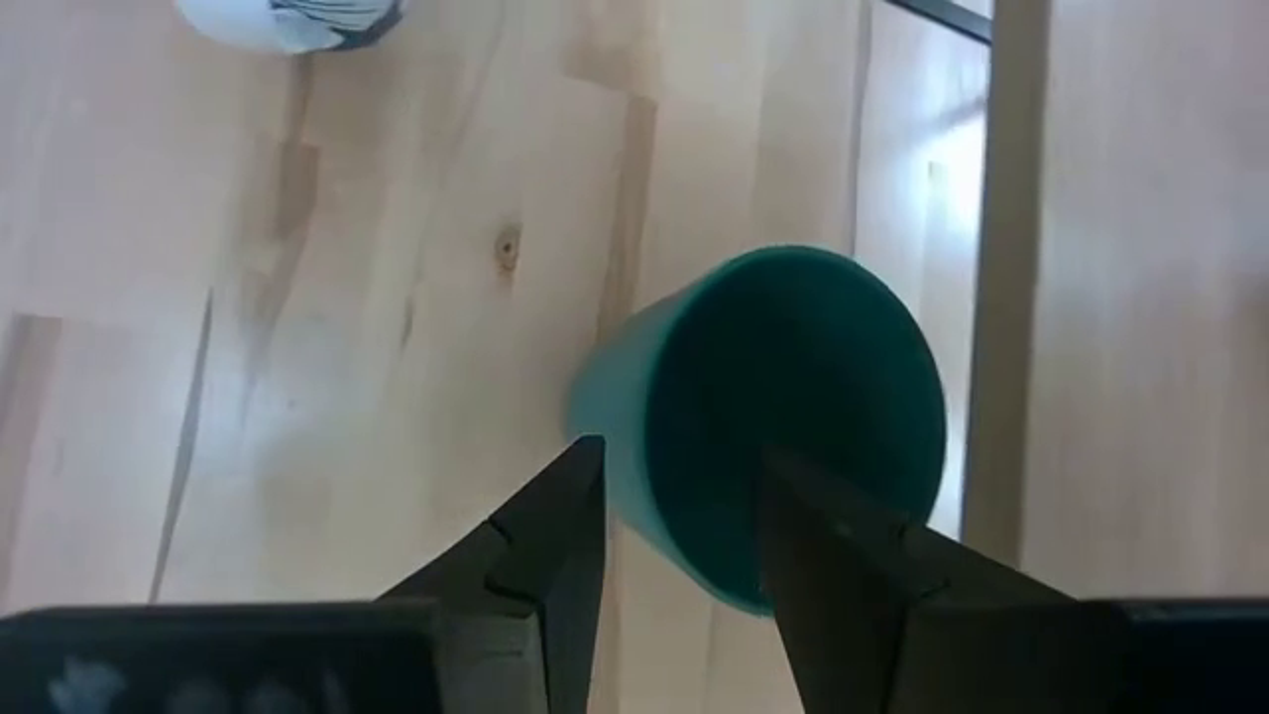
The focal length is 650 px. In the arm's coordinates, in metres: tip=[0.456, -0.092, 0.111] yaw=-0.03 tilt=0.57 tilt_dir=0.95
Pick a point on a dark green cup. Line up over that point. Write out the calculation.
Dark green cup: pixel (792, 425)
Where the gripper would land: (544, 445)
Gap right in the picture ~ 0.062 m
Gap up in the picture ~ 0.008 m
Picture right, in the arm's axes = (cos(yaw), sin(yaw)) = (cos(-0.03), sin(-0.03)) = (1.000, -0.030)
Picture up, in the arm's axes = (-sin(yaw), cos(yaw)) = (0.030, 1.000)
Move = gap right * picture right + gap up * picture up = 0.062 * (1.000, -0.030) + 0.008 * (0.030, 1.000) = (0.062, 0.006) m
Target = tip + move = (0.456, -0.092) + (0.062, 0.006) = (0.518, -0.086) m
Distance to move = sqrt(0.062**2 + 0.006**2) = 0.062 m
Lined up already (within 0.02 m)? 0.062 >= 0.02, so no
